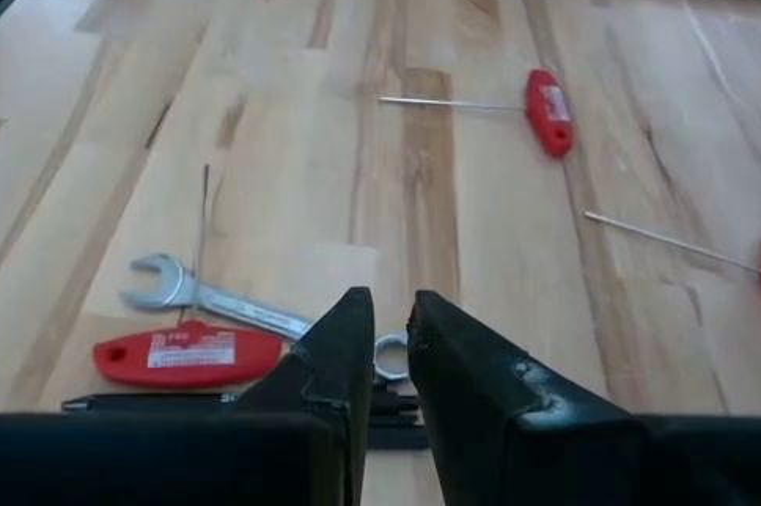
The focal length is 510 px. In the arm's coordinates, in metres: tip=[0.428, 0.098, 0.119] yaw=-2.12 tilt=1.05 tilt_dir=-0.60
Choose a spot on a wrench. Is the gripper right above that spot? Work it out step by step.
Wrench: pixel (183, 288)
Where the gripper would land: (341, 464)
Error right in the image ≈ -0.077 m
Error up in the image ≈ 0.075 m
Image right, in the arm's axes = (cos(yaw), sin(yaw)) = (cos(-2.12), sin(-2.12)) = (-0.522, -0.853)
Image up, in the arm's axes = (-sin(yaw), cos(yaw)) = (0.853, -0.522)
Move = error right × image right + error up × image up = -0.077 × (-0.522, -0.853) + 0.075 × (0.853, -0.522) = (0.104, 0.027) m
New position = tip + move = (0.428, 0.098) + (0.104, 0.027) = (0.532, 0.125) m
Distance to move = √(0.104² + 0.027²) = 0.107 m
Lined up (within 0.02 m)? 0.107 ≥ 0.02, so no
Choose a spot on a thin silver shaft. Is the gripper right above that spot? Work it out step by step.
Thin silver shaft: pixel (595, 216)
Where the gripper would land: (341, 464)
Error right in the image ≈ 0.149 m
Error up in the image ≈ 0.138 m
Image right, in the arm's axes = (cos(yaw), sin(yaw)) = (cos(-2.12), sin(-2.12)) = (-0.522, -0.853)
Image up, in the arm's axes = (-sin(yaw), cos(yaw)) = (0.853, -0.522)
Move = error right × image right + error up × image up = 0.149 × (-0.522, -0.853) + 0.138 × (0.853, -0.522) = (0.040, -0.199) m
New position = tip + move = (0.428, 0.098) + (0.040, -0.199) = (0.468, -0.101) m
Distance to move = √(0.040² + (-0.199)²) = 0.203 m
Lined up (within 0.02 m)? 0.203 ≥ 0.02, so no
